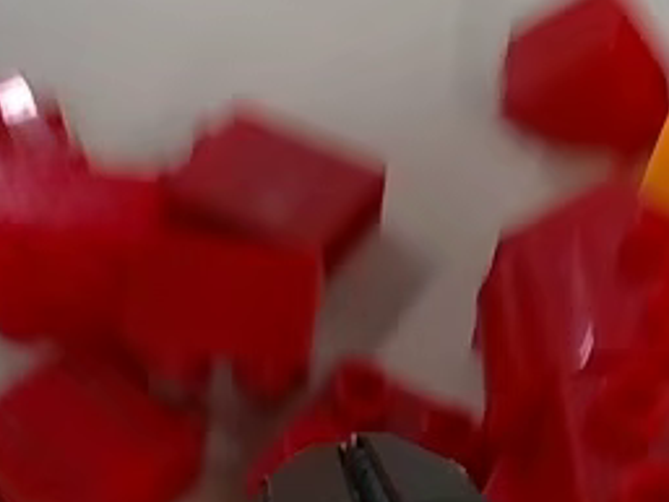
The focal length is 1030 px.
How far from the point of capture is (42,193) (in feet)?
0.53

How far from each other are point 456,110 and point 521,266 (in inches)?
3.63

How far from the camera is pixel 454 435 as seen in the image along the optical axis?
0.14 meters

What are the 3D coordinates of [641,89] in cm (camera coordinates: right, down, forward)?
(6.1, -3.1, 21.1)

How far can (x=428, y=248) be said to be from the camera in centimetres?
19.7

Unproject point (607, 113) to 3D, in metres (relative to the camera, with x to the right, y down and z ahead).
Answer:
(0.055, -0.027, 0.213)

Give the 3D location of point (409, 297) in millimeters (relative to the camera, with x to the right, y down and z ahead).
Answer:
(14, 9, 188)

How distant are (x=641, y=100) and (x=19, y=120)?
0.12m

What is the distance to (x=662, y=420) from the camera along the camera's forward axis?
4.52 inches

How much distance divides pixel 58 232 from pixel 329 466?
8.3 centimetres

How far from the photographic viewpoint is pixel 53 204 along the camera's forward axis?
0.518 feet

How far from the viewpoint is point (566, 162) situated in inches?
8.59

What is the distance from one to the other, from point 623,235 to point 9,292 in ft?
0.30

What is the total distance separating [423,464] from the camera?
81mm

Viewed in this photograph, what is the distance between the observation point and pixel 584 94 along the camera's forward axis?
0.694ft

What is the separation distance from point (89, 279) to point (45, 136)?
32mm

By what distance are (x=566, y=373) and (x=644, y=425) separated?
0.01 meters

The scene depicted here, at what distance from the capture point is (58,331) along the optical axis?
165 mm
